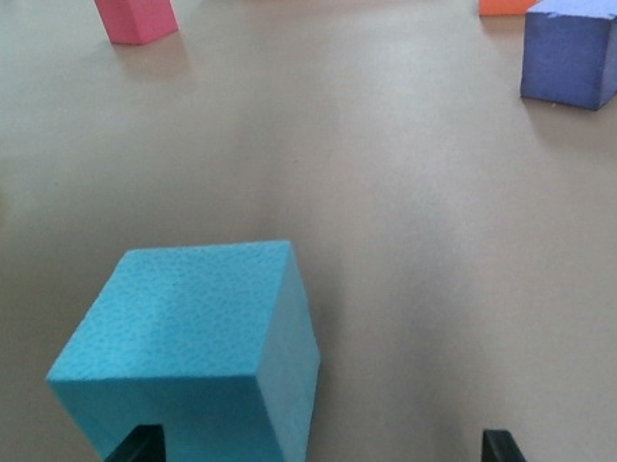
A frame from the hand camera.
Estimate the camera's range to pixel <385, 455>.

18.4 centimeters.

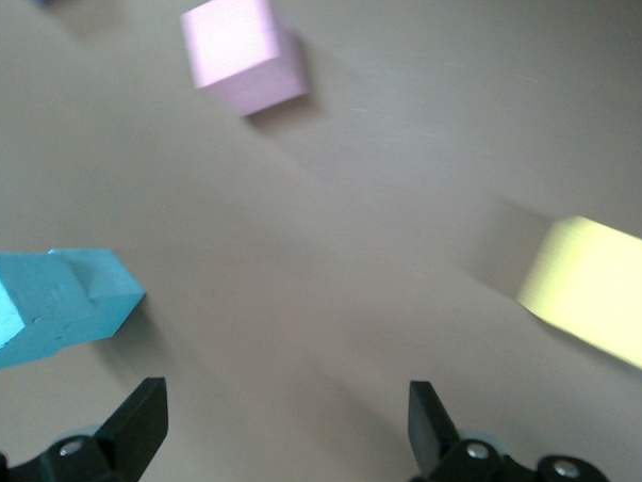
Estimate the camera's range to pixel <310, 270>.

33.5 centimeters.

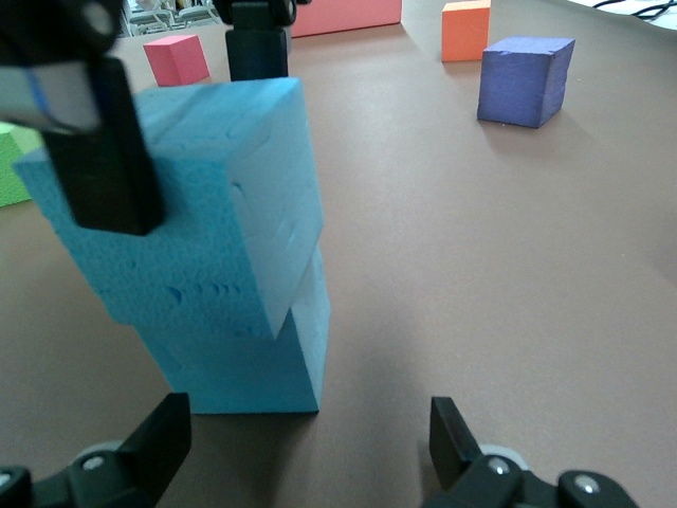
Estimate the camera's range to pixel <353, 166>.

35.1 centimeters.

